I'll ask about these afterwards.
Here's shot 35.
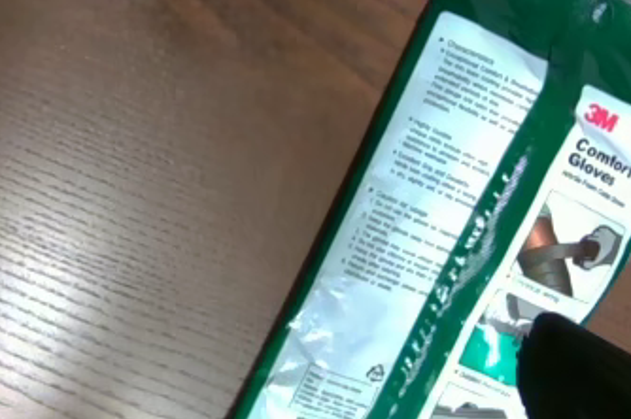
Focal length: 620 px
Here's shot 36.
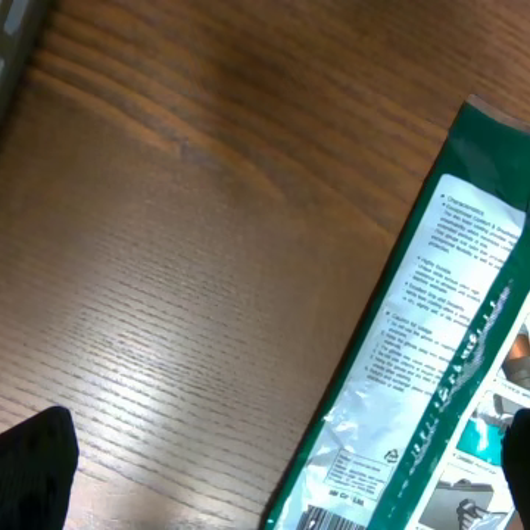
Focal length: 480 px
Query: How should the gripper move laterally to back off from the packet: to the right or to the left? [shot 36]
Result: Left
